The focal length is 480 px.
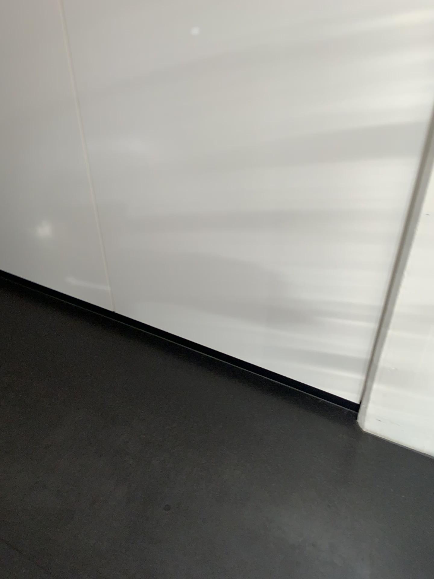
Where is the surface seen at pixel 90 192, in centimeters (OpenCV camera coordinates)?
(-49, -36, 183)

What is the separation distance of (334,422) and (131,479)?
2.44 ft

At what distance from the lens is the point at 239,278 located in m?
1.69

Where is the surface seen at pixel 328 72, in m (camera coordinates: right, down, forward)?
(0.27, -0.53, 1.19)

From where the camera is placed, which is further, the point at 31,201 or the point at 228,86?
the point at 31,201

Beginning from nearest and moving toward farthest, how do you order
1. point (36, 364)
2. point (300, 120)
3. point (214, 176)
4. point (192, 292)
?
point (300, 120) → point (214, 176) → point (192, 292) → point (36, 364)

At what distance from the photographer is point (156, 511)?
148 centimetres

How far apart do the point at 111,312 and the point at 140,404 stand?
1.71ft

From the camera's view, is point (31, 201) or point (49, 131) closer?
point (49, 131)

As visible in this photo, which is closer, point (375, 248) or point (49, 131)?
point (375, 248)

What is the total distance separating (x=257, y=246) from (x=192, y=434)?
2.32 feet

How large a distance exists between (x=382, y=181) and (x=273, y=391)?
37.0 inches

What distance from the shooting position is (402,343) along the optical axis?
4.76 feet

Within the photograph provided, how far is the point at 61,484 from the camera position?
156 cm

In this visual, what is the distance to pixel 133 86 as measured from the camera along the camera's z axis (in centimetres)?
148

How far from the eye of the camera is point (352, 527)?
144 centimetres

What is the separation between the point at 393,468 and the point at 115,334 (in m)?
1.25

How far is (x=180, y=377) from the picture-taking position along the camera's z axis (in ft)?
6.37

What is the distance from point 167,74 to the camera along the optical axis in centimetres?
140

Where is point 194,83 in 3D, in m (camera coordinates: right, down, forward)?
(-0.07, -0.59, 1.38)

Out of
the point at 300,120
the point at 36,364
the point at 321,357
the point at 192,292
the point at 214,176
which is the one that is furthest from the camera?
the point at 36,364

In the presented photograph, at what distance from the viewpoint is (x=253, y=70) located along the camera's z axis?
1.27 m

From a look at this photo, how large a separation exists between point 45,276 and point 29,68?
3.16ft
